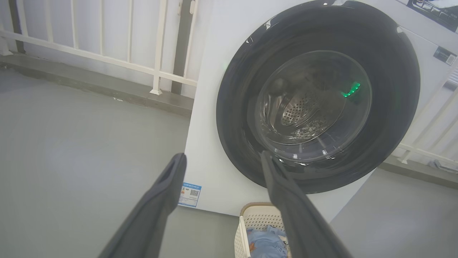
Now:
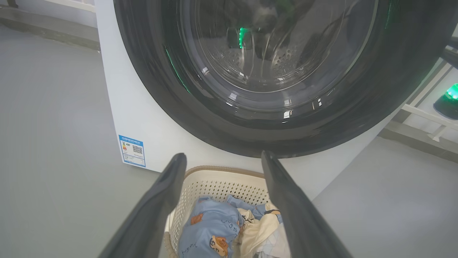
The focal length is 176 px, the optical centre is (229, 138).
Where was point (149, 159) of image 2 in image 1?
[202, 200]
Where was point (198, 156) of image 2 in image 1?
[245, 195]
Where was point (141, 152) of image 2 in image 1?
[197, 194]
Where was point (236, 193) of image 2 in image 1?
[272, 223]
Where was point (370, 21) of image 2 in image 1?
[366, 111]
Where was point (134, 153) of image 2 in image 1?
[189, 196]
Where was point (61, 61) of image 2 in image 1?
[83, 109]
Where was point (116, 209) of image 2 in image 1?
[181, 247]
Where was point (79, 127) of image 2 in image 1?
[123, 174]
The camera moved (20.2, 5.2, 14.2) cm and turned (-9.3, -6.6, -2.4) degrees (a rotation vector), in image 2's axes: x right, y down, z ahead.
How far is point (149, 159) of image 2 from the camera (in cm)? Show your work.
In image 1: (202, 200)
Lens distortion: small
Without the rotation = (202, 200) rotated by (9.3, 6.6, 2.4) degrees = (221, 168)
Parallax in x = 221 - 149 = 72 px
Pixels from centre = 221 - 229 = -8 px
Depth = (focal length * move right - pixels from centre * move ahead) / parallax = (176 * 20.2 - (-8) * 14.2) / 72 = (3555.2 - (-113.6)) / 72 = 3668.8 / 72 = 51.0 cm
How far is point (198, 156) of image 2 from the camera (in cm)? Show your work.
In image 1: (245, 195)
Lens distortion: small
Without the rotation = (245, 195) rotated by (9.3, 6.6, 2.4) degrees = (263, 166)
Parallax in x = 263 - 198 = 65 px
Pixels from centre = 263 - 229 = 34 px
Depth = (focal length * move right - pixels from centre * move ahead) / parallax = (176 * 20.2 - 34 * 14.2) / 65 = (3555.2 - 482.8) / 65 = 3072.4 / 65 = 47.3 cm
